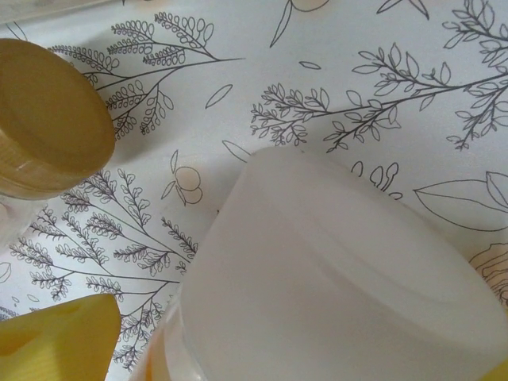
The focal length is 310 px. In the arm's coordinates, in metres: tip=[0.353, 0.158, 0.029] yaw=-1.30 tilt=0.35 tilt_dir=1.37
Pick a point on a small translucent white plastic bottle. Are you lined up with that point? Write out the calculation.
Small translucent white plastic bottle: at (318, 279)
Where the gripper would land: (274, 279)
Gap right in the image: about 0.017 m
Gap up in the image: about 0.011 m
Image right, in the arm's axes = (cos(yaw), sin(yaw)) = (cos(-1.30), sin(-1.30)) = (0.267, -0.964)
Image up, in the arm's axes = (-sin(yaw), cos(yaw)) = (0.964, 0.267)
Move = gap right * image right + gap up * image up = 0.017 * (0.267, -0.964) + 0.011 * (0.964, 0.267) = (0.015, -0.013) m
New position = tip + move = (0.353, 0.158) + (0.015, -0.013) = (0.368, 0.145) m
Length of the move = sqrt(0.015^2 + (-0.013)^2) = 0.01985 m
Lined up (within 0.02 m)? 0.01985 < 0.02, so yes
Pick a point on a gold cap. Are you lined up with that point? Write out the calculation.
Gold cap: at (57, 131)
Where the gripper would land: (274, 279)
Gap right in the image: about -0.049 m
Gap up in the image: about 0.053 m
Image right, in the arm's axes = (cos(yaw), sin(yaw)) = (cos(-1.30), sin(-1.30)) = (0.267, -0.964)
Image up, in the arm's axes = (-sin(yaw), cos(yaw)) = (0.964, 0.267)
Move = gap right * image right + gap up * image up = -0.049 * (0.267, -0.964) + 0.053 * (0.964, 0.267) = (0.038, 0.061) m
New position = tip + move = (0.353, 0.158) + (0.038, 0.061) = (0.391, 0.219) m
Length of the move = sqrt(0.038^2 + 0.061^2) = 0.072 m
Lined up (within 0.02 m)? 0.072 >= 0.02, so no
